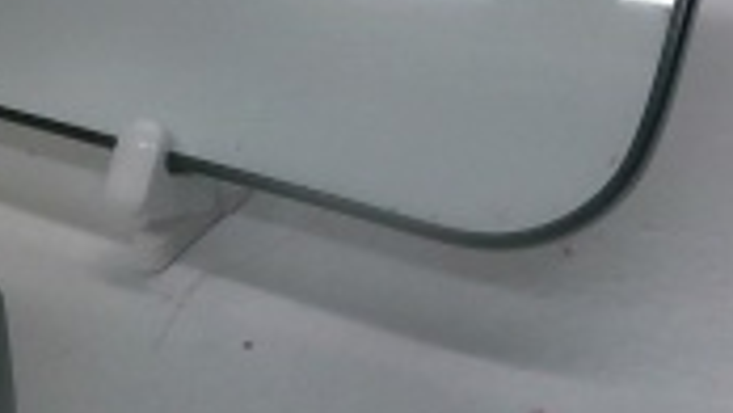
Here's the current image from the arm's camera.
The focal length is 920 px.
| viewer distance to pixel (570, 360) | 19.0 centimeters |
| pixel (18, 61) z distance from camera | 22.7 centimeters |
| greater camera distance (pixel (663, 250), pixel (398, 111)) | pixel (663, 250) |
